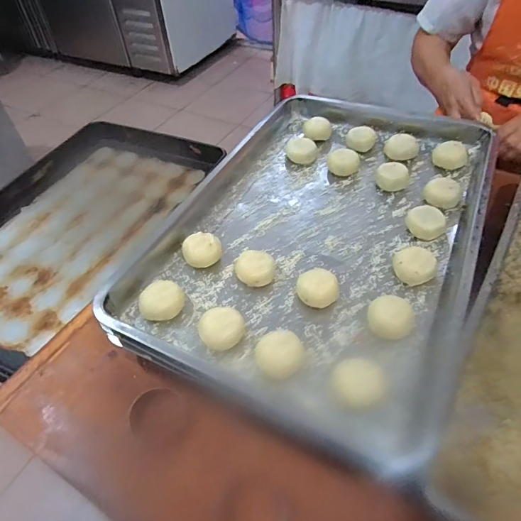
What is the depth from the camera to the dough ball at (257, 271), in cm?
51.9
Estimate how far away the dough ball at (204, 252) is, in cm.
53.8
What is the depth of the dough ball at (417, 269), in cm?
50.5
